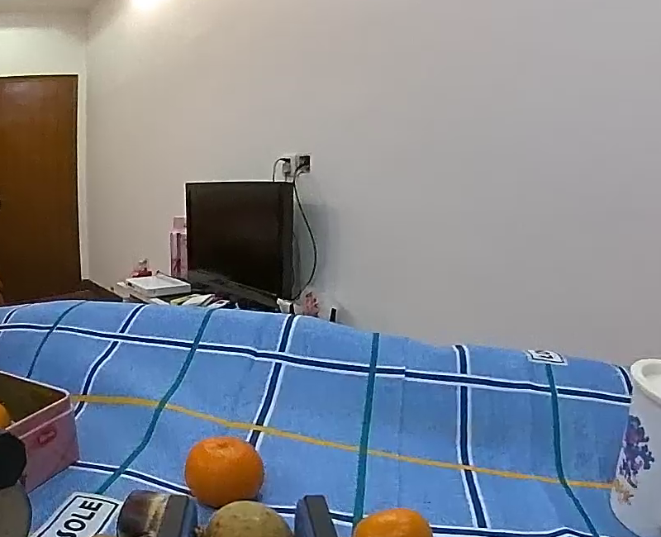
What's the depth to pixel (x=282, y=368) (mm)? 406 millimeters
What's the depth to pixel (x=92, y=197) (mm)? 3951 millimeters
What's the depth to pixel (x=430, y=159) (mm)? 1530 millimeters
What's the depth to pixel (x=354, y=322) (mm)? 1812 millimeters
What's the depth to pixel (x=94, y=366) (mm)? 398 millimeters
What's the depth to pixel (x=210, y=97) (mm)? 2445 millimeters
